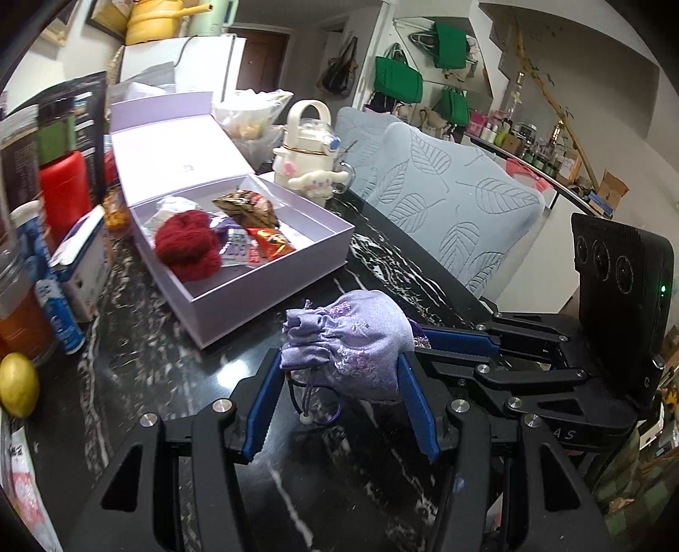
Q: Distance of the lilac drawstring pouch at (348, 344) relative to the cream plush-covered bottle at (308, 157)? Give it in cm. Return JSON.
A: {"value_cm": 32.7}
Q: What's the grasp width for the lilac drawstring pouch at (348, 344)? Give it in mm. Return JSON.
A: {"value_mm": 52}
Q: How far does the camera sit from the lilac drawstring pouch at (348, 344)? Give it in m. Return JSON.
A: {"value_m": 0.108}
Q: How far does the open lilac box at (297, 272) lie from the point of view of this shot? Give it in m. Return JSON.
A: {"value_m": 0.275}
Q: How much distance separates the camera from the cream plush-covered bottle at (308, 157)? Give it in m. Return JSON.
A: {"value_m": 0.349}
